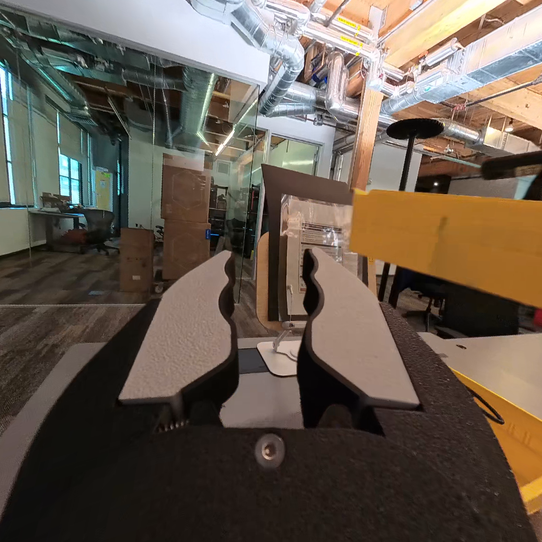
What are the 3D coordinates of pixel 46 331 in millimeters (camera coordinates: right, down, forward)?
(-1796, 482, 2095)

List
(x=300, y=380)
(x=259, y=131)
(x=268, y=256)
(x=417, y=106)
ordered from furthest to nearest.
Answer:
(x=417, y=106)
(x=259, y=131)
(x=268, y=256)
(x=300, y=380)

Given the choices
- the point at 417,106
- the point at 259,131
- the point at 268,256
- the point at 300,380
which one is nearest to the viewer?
the point at 300,380

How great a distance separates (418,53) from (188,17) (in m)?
2.254

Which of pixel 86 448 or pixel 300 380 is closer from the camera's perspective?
pixel 86 448

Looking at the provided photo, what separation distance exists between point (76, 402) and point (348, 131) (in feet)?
17.008

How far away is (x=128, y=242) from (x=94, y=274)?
46.11 inches

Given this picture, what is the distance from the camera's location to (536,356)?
3.266 ft

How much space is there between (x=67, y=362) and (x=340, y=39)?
3336mm

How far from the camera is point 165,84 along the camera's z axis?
12.403ft

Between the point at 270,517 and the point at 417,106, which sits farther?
the point at 417,106

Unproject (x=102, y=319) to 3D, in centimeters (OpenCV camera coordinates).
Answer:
(-154.0, 44.9, 239.3)

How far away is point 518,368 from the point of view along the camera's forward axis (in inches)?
33.72

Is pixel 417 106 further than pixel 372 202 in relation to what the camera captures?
Yes

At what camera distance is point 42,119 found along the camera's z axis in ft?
16.170

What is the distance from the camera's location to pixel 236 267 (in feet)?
15.877

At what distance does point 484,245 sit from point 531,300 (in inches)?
2.73

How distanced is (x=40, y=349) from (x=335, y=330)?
2.460 metres

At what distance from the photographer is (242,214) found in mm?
4632

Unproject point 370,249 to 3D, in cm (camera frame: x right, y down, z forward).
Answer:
(15.2, -3.3, 39.3)

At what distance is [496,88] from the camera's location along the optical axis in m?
3.606

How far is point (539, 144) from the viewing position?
4.597 metres

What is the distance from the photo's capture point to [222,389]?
0.236ft
